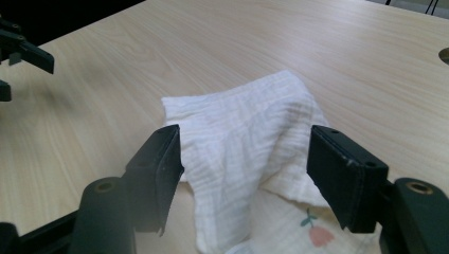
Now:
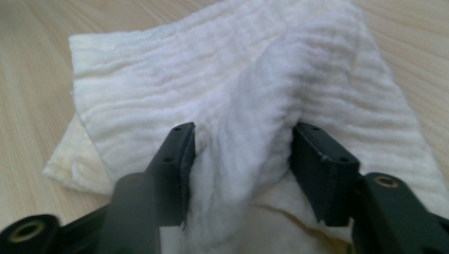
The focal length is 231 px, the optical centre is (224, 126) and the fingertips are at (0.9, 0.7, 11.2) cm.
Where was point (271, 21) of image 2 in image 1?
[269, 93]
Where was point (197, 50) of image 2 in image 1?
[229, 107]
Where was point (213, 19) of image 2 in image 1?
[239, 93]
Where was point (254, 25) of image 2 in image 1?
[259, 95]
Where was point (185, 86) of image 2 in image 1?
[222, 124]
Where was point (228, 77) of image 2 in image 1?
[245, 119]
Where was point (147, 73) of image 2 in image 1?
[203, 118]
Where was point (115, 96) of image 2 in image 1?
[186, 129]
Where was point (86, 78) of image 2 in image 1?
[172, 120]
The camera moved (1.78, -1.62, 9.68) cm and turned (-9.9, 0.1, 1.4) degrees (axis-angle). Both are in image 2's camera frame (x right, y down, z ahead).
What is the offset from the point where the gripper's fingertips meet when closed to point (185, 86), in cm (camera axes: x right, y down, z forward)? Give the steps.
Same point in image 1: (222, 124)
Lens distortion: small
Corrected for the turn = (222, 124) rotated by (9.9, -0.1, -1.4) degrees = (221, 84)
Shift in x = 221 - 185 = 36 px
Pixels from centre = 221 - 224 = -3 px
Depth = (focal length · move right - pixels from centre · move ahead) / shift = (231 · 1.78 - (-3) · 9.68) / 36 = (411.18 - (-29.04)) / 36 = 440.22 / 36 = 12.2 cm
Right of the camera = (x - centre x) · depth / focal length = (185 - 224) · 12.2 / 231 = -2.1 cm
Down from the camera = (y - centre y) · depth / focal length = (86 - 126) · 12.2 / 231 = -2.1 cm
From the fingertips = (right, down, depth) - fingertips = (-2.1, -2.1, 12.2) - (0.9, 0.7, 11.2) = (-3.0, -2.8, 1.0) cm
Would the fingertips close on that exact spot? no
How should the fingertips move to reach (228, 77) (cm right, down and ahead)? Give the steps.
Same point in image 1: (245, 119)
Lens distortion: small, but the parallax is too slight for a reliable depth
Estimated depth ≈ 12.1 cm
Right of the camera = (x - centre x) · depth / focal length = (228 - 224) · 12.1 / 231 = 0.2 cm
Down from the camera = (y - centre y) · depth / focal length = (77 - 126) · 12.1 / 231 = -2.6 cm
From the fingertips = (right, down, depth) - fingertips = (0.2, -2.6, 12.1) - (0.9, 0.7, 11.2) = (-0.7, -3.3, 0.9) cm
Would the fingertips close on that exact spot? no
